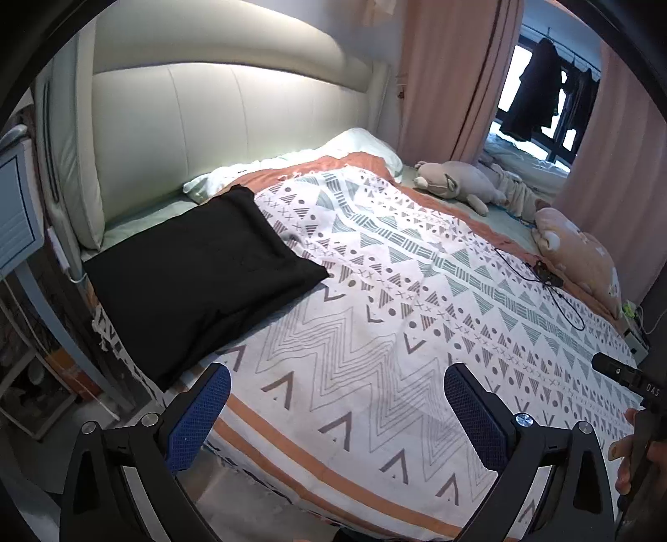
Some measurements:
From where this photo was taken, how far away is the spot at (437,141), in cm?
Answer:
131.7 centimeters
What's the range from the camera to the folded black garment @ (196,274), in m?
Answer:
0.329 meters
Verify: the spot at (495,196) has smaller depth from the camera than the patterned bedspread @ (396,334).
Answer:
no
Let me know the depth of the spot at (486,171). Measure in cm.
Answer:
131.9 centimeters
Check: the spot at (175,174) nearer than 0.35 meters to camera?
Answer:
no
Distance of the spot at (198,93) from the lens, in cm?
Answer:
46.5 centimeters
